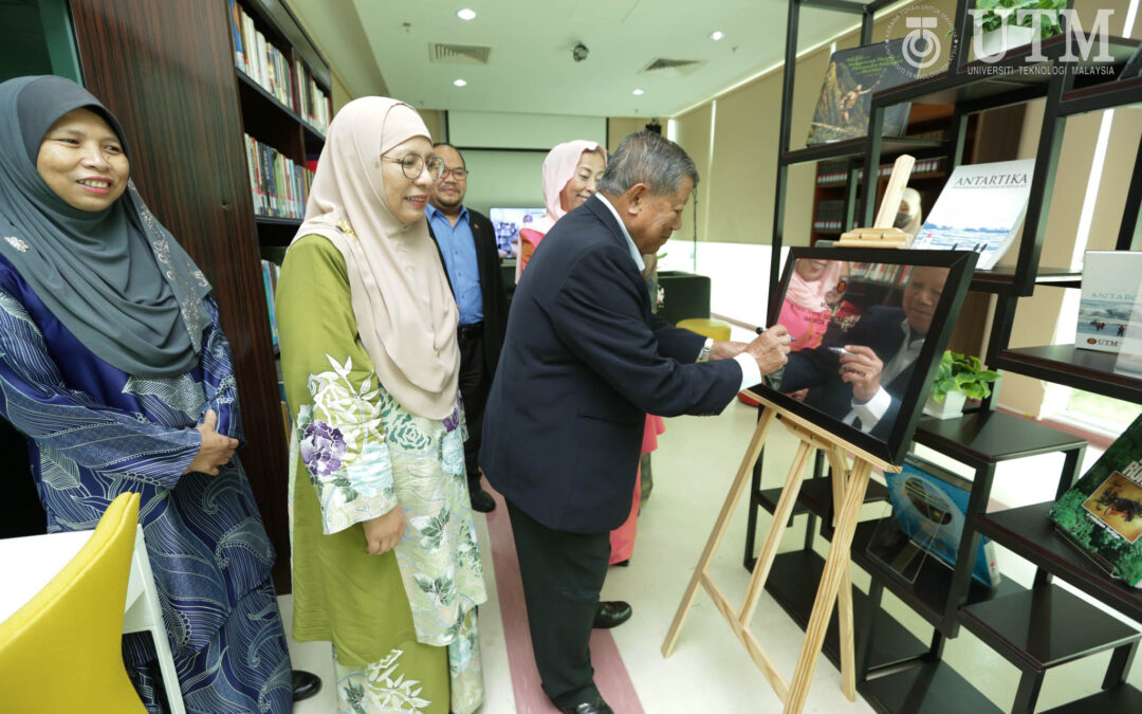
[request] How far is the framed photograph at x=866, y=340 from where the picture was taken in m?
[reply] Depth: 1.61 m.
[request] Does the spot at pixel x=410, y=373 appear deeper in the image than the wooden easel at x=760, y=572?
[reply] no
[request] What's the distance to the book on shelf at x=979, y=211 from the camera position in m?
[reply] It's roughly 1.69 m from the lens.
